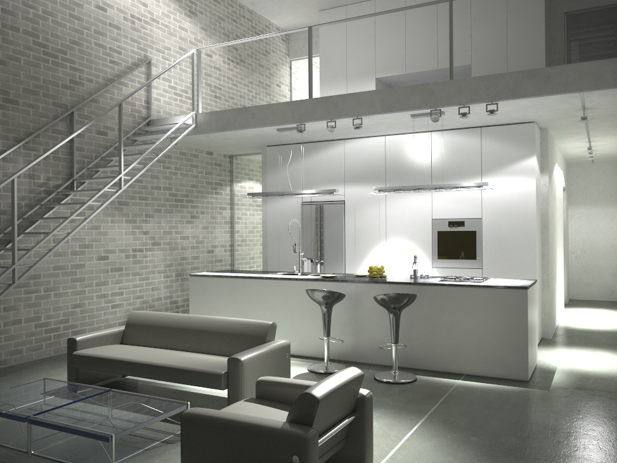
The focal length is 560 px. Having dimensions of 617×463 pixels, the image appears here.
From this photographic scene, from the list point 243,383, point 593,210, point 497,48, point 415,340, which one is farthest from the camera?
point 593,210

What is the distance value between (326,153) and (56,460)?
6.12 meters

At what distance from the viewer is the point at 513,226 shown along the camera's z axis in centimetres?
762

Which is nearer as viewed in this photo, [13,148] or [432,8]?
[13,148]

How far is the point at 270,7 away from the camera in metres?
11.1

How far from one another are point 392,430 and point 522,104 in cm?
409

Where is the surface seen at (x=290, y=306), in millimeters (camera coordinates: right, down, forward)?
(-223, 934, 7052)

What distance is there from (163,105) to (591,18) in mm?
7518

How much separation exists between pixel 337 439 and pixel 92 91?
6179 mm

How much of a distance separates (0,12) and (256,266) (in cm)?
561

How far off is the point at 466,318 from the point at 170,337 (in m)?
3.12

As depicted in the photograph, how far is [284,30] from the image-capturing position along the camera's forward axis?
40.7ft

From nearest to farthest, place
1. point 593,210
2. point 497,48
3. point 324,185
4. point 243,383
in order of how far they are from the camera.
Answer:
point 243,383 → point 324,185 → point 497,48 → point 593,210

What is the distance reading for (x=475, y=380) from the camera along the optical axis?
5869mm

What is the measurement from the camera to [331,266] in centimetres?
884

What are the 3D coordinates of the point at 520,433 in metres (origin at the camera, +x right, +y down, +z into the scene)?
(1.63, 1.55, 4.34)

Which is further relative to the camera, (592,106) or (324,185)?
(324,185)

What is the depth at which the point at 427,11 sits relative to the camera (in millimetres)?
10301

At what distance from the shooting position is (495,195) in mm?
7727

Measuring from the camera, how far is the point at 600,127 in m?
7.98

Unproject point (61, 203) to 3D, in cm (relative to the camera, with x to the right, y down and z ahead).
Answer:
(-296, -34, 674)

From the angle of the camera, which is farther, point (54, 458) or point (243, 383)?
point (243, 383)

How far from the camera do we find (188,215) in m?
9.47
